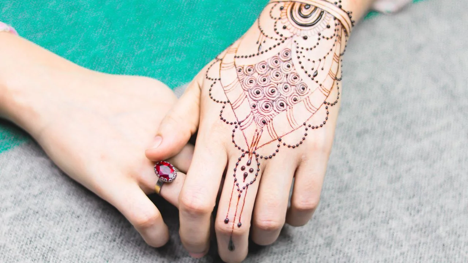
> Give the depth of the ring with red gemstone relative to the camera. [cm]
approximately 31.4 centimetres
